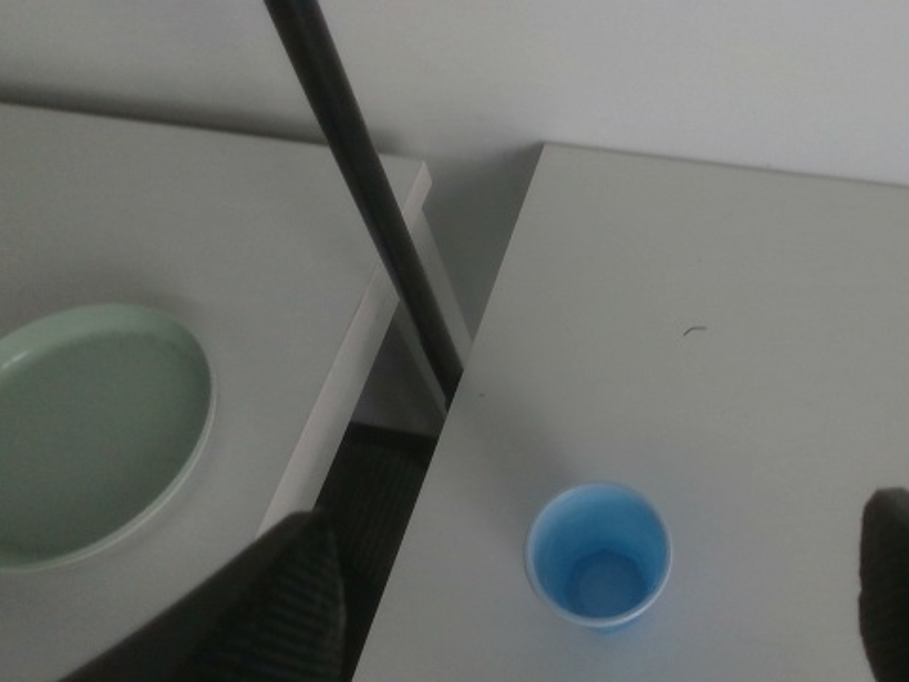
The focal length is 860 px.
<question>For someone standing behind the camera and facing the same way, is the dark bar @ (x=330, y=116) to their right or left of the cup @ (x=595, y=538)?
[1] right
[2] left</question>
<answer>[2] left</answer>
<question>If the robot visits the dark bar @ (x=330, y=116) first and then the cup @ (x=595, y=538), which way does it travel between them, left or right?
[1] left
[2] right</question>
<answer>[2] right</answer>
